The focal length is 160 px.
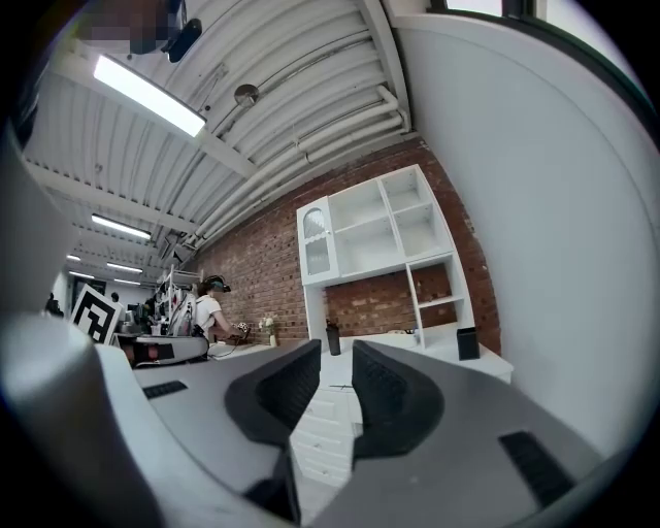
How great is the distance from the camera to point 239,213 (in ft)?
6.541

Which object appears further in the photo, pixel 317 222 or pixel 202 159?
pixel 202 159

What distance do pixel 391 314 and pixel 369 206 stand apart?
86.4 cm

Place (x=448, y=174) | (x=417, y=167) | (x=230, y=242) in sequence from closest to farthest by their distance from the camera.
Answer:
(x=417, y=167) → (x=448, y=174) → (x=230, y=242)

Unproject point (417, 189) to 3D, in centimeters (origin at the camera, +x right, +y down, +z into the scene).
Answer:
(64.7, -57.8, 104.4)

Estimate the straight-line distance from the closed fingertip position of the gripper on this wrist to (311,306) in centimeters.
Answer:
103.8

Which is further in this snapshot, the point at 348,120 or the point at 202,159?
the point at 202,159

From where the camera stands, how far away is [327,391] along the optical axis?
20.82 inches

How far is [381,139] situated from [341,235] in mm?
1113

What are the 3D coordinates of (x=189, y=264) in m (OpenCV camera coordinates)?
(-3.778, 0.010, 3.222)

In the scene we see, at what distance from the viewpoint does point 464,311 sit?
675 mm

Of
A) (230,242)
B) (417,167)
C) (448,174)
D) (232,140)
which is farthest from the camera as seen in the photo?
(230,242)

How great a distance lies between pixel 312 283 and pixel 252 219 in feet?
5.535

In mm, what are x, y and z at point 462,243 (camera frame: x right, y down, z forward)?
(952, -149, 945)

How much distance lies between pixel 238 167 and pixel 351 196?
4.721 ft

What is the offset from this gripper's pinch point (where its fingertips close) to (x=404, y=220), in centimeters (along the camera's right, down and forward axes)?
(50.0, -35.6, 88.6)

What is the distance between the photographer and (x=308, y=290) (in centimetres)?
111.8

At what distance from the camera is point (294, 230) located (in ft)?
5.456

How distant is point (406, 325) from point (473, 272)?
2.024 ft

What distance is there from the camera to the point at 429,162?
114.3 centimetres

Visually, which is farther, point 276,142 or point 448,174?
point 276,142

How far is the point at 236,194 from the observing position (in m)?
1.626

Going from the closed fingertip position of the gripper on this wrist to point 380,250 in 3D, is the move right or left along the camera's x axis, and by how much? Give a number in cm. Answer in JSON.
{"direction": "right", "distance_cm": 36.1}

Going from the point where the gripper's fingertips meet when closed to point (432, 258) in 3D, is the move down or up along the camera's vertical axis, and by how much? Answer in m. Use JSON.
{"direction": "up", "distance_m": 0.085}

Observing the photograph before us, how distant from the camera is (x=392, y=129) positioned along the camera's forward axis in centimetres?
117.3

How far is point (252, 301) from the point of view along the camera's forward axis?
1.767 meters

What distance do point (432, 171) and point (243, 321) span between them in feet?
8.673
